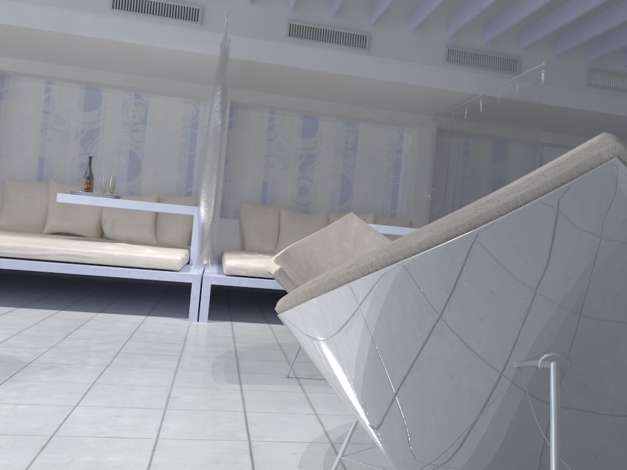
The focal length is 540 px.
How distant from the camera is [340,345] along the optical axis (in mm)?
874

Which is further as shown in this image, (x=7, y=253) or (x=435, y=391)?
(x=7, y=253)

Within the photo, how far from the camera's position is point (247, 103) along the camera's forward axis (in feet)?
18.0

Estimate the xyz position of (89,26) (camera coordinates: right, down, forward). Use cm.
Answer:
(-175, -163, 425)

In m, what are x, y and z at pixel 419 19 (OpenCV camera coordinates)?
(0.87, -1.76, 4.45)

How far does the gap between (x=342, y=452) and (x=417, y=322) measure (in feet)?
2.19

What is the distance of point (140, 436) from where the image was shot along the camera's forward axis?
1532 millimetres

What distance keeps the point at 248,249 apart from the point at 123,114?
1.87 meters

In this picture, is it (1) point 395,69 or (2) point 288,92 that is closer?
(1) point 395,69

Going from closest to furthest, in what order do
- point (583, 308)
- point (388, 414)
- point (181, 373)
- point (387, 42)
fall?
point (583, 308), point (388, 414), point (181, 373), point (387, 42)

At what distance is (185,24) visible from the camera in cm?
437

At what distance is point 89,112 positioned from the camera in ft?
17.7

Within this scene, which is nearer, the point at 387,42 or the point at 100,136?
the point at 387,42

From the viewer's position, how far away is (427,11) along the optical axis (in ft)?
14.1

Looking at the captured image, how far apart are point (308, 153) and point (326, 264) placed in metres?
3.15

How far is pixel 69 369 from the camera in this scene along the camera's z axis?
2124 mm

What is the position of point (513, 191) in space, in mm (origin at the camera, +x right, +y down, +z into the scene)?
(241, -52, 654)

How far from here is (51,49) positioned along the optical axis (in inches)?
185

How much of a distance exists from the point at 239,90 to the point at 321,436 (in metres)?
4.37

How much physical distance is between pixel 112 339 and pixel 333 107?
144 inches

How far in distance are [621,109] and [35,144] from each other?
18.4 ft

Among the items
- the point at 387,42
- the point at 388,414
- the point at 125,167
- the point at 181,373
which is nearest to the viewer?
the point at 388,414

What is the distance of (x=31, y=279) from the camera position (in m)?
4.77
